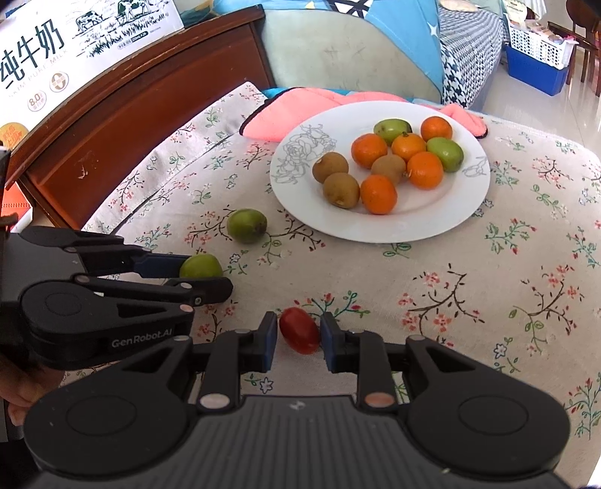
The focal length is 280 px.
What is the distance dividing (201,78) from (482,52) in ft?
2.784

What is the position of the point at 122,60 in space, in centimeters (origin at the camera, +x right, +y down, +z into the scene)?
(-26.1, -29.0, 28.4)

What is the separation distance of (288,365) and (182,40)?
0.426 metres

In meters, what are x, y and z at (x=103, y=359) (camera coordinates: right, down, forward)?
(-0.080, 0.044, 0.089)

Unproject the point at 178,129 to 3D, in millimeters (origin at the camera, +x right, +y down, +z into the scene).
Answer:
(-174, -183, 360)

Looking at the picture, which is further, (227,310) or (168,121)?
(168,121)

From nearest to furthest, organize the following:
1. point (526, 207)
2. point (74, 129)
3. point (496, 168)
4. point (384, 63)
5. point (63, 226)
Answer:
point (526, 207)
point (496, 168)
point (74, 129)
point (63, 226)
point (384, 63)

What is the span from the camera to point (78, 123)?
0.248m

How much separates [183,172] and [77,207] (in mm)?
164

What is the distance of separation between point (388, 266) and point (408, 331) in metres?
0.047

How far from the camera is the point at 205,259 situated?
0.197 m

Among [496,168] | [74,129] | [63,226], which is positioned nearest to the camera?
[496,168]

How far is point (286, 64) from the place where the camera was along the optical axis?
0.438 m

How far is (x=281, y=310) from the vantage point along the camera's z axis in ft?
0.605

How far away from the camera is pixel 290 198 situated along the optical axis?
228 mm

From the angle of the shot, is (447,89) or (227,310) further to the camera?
(447,89)

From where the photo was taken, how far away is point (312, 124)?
287mm

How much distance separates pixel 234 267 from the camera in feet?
0.717

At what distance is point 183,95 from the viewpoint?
1.159ft

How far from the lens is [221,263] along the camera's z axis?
22.5 cm

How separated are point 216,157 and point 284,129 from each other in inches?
3.89
